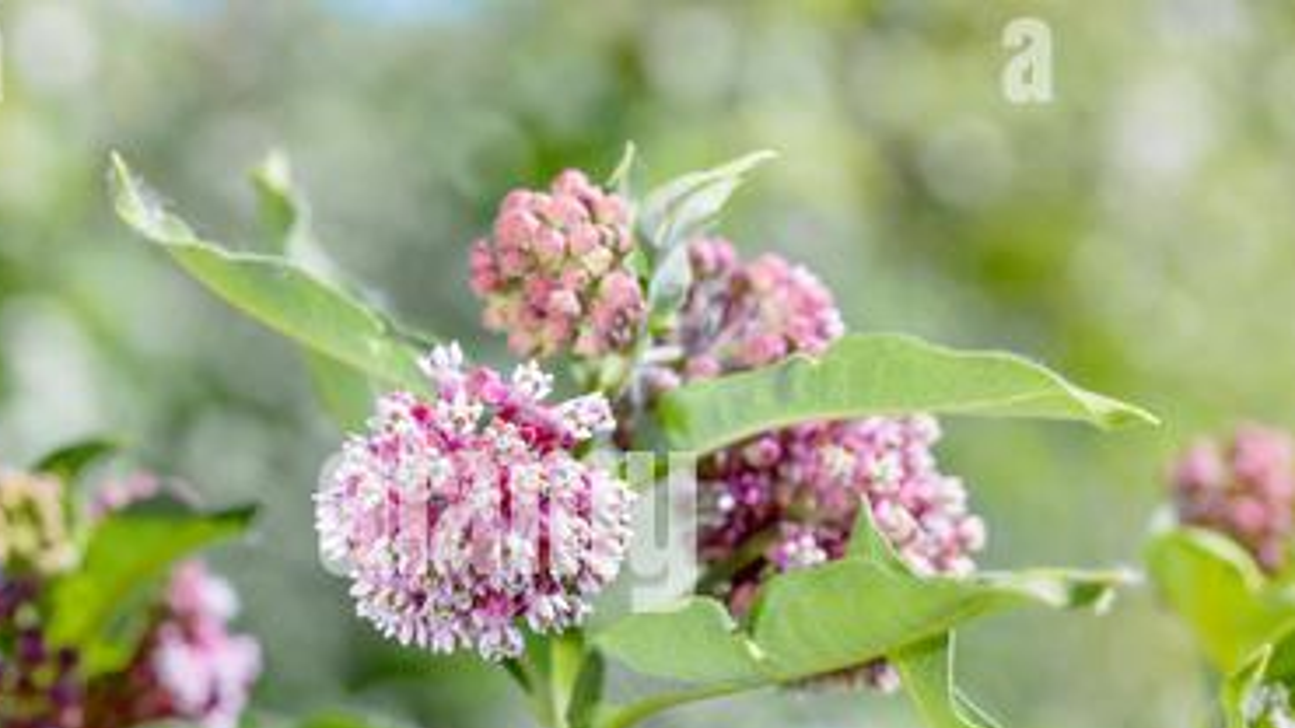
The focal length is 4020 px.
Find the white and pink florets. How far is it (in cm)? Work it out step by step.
Pixel: (474, 512)
Edge pixels: (327, 558), (610, 474)
Apparent size = √((610 - 327)² + (558 - 474)²) = 295 px
Physical size ≈ 6.4 cm
Distance = focal length · physical size / apparent size = 4020 · 6.4 / 295 = 87.2 cm
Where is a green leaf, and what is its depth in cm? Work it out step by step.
Pixel: (880, 393)
Edge pixels: (663, 400), (1142, 411)
Apparent size = √((1142 - 663)² + (411 - 400)²) = 479 px
Physical size ≈ 10.6 cm
Distance = focal length · physical size / apparent size = 4020 · 10.6 / 479 = 89.0 cm
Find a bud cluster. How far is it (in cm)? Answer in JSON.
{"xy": [8, 666], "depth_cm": 116.3}
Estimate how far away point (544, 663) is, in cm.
95.3
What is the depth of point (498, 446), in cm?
87.4
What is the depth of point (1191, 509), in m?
1.244
